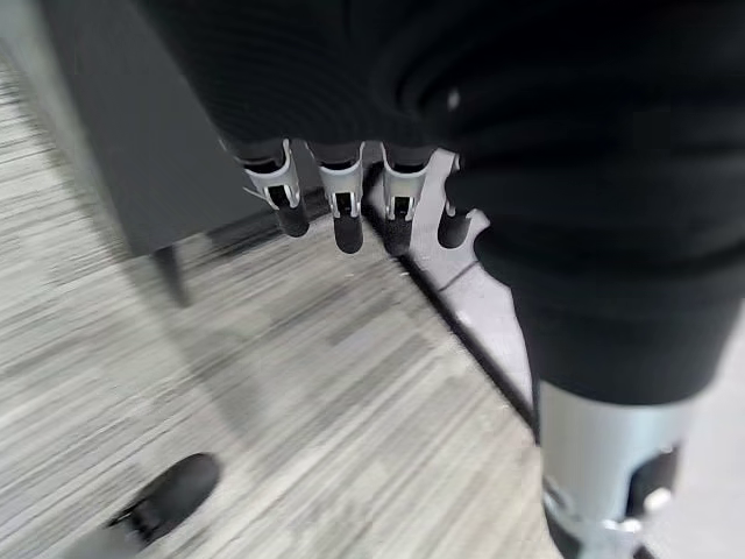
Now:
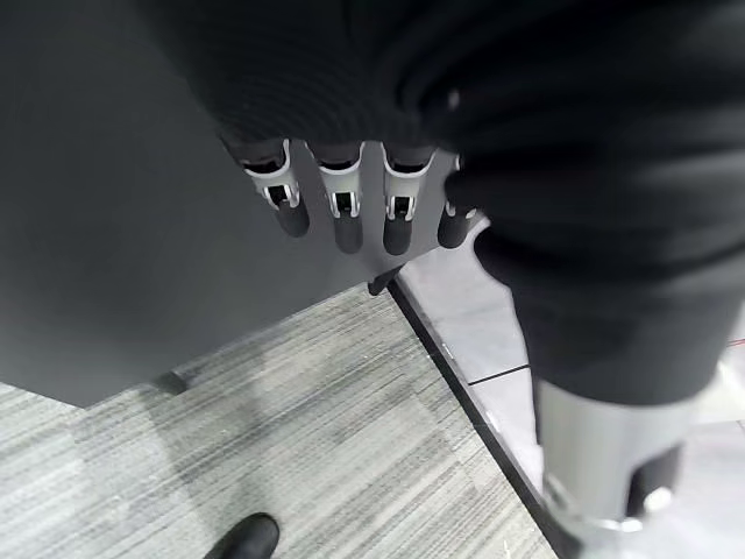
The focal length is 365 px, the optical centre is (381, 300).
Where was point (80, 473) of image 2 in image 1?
[101, 377]
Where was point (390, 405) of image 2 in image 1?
[375, 314]
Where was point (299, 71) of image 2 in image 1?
on the gripper
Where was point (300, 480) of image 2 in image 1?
[304, 375]
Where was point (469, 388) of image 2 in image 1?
[441, 293]
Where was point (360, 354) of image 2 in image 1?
[344, 273]
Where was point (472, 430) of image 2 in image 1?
[448, 331]
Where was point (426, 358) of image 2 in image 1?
[404, 274]
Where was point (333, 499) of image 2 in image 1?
[335, 388]
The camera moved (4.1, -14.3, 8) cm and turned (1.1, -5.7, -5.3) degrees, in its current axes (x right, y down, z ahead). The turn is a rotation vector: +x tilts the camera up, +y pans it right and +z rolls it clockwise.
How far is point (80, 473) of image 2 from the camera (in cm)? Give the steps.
Match in image 1: (101, 377)
Lens distortion: small
Without the rotation = (101, 377) rotated by (-1.1, 5.7, 5.3) degrees = (148, 356)
Disparity in y = 356 - 473 = -117 px
Pixels from centre = 356 - 300 = 56 px
Depth = (focal length × move down - pixels from centre × move ahead) / disparity = (365 × (-14.3) - 56 × 8) / (-117) = (-5219.5 - 448) / (-117) = -5667.5 / (-117) = 48.4 cm
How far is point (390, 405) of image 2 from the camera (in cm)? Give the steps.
Match in image 1: (375, 314)
Lens distortion: small
Without the rotation = (375, 314) rotated by (-1.1, 5.7, 5.3) degrees = (410, 322)
Disparity in y = 322 - 405 = -83 px
Pixels from centre = 322 - 300 = 22 px
Depth = (focal length × move down - pixels from centre × move ahead) / disparity = (365 × (-14.3) - 22 × 8) / (-83) = (-5219.5 - 176) / (-83) = -5395.5 / (-83) = 65.0 cm
